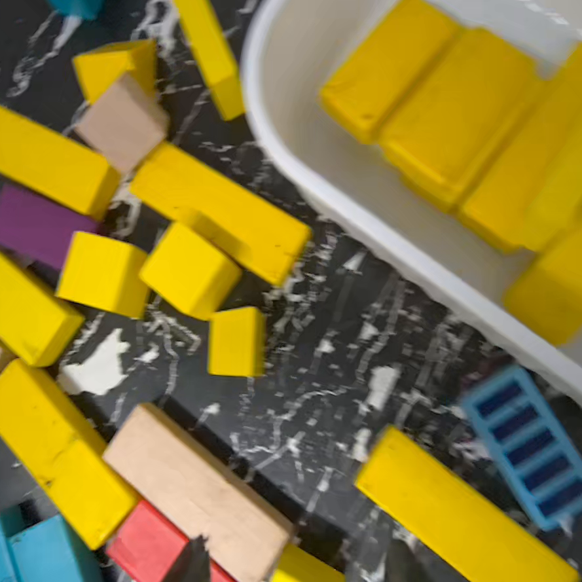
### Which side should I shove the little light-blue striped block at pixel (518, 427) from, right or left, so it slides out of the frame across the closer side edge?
left

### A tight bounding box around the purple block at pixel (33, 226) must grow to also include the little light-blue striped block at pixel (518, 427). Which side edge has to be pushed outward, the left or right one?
right

